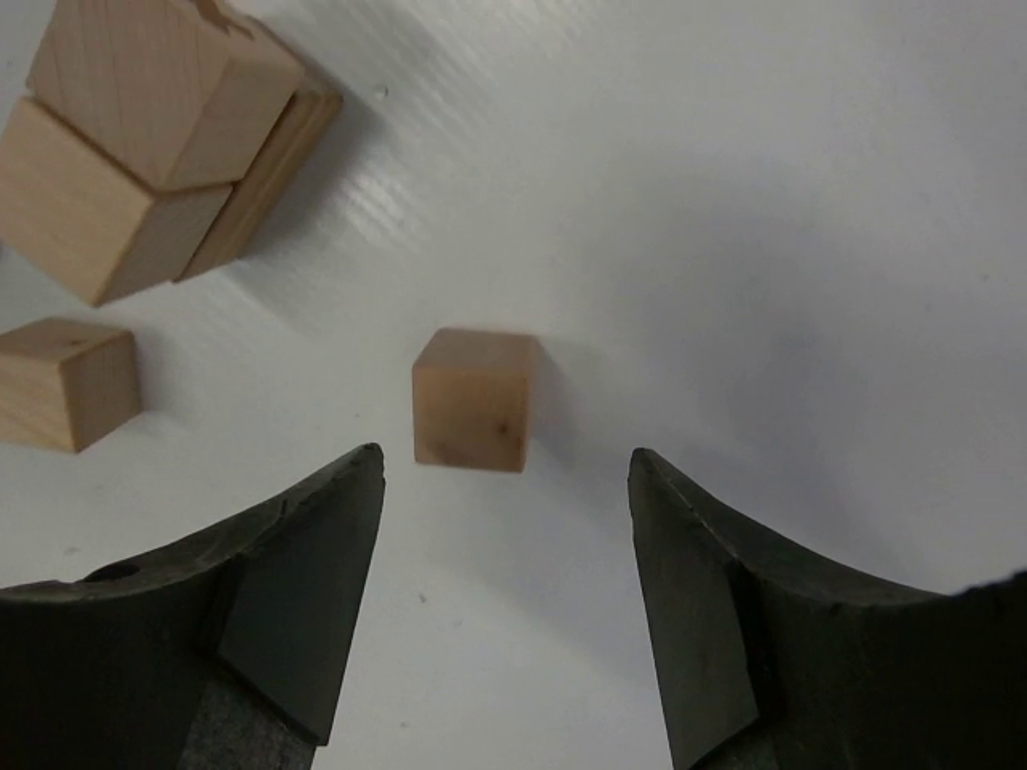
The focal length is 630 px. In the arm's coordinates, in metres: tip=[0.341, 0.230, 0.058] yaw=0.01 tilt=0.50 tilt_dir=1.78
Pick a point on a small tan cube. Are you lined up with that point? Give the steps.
Small tan cube: at (472, 400)
Spot straight below the gripper: (512, 430)
Gap right in the picture: about -0.010 m
Gap up in the picture: about 0.008 m
Picture right, in the arm's axes = (cos(yaw), sin(yaw)) = (cos(0.01), sin(0.01)) = (1.000, 0.010)
Picture up, in the arm's axes = (-sin(yaw), cos(yaw)) = (-0.010, 1.000)
Move = gap right * picture right + gap up * picture up = -0.010 * (1.000, 0.010) + 0.008 * (-0.010, 1.000) = (-0.010, 0.008) m
New position = tip + move = (0.341, 0.230) + (-0.010, 0.008) = (0.331, 0.238) m
Length of the move = sqrt((-0.010)^2 + 0.008^2) = 0.013 m
Lined up (within 0.02 m)? 0.013 < 0.02, so yes
